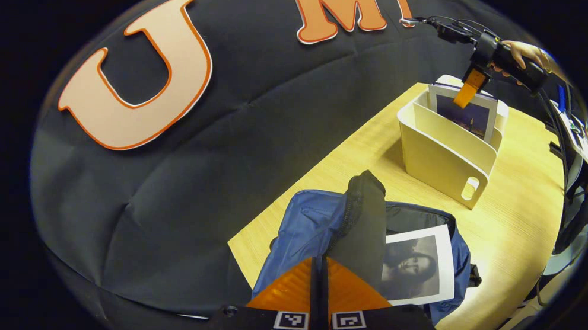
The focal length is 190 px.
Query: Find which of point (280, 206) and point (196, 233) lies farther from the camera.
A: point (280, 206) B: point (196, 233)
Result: A: point (280, 206)
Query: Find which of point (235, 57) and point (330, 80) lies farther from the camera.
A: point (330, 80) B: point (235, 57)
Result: A: point (330, 80)
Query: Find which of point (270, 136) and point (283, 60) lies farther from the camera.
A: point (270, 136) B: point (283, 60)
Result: A: point (270, 136)
